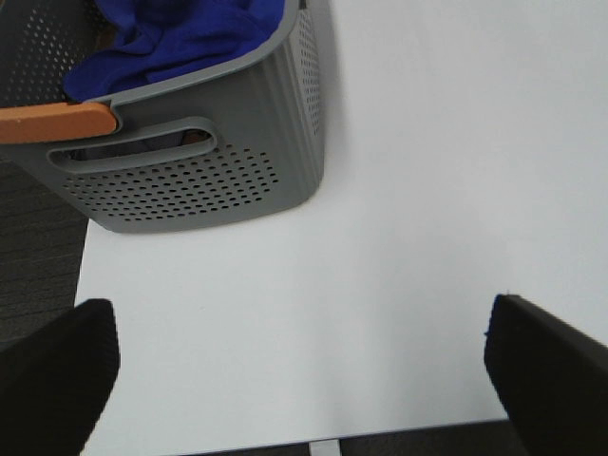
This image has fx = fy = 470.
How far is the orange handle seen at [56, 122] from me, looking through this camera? 29 cm
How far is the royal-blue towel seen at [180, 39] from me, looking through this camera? 48 cm
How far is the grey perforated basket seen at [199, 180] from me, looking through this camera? 37 cm
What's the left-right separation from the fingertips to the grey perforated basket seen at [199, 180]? 8 cm left
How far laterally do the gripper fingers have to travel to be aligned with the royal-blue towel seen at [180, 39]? 12 cm left
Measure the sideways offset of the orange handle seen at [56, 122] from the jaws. 15 cm left
